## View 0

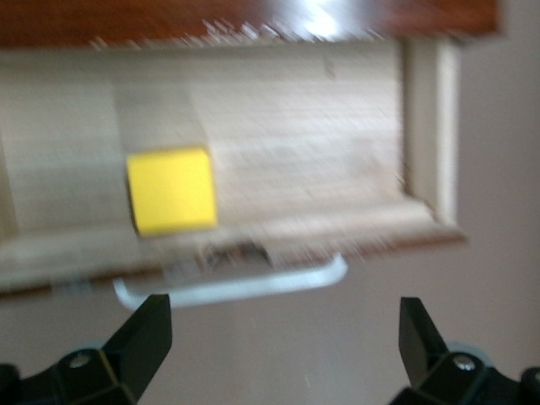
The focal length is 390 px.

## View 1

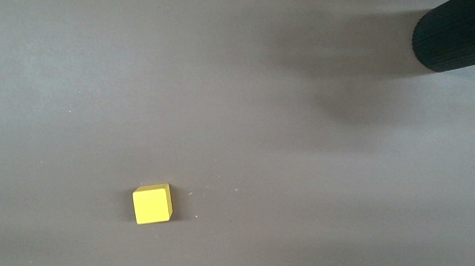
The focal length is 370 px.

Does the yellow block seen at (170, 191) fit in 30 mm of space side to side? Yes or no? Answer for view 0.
no

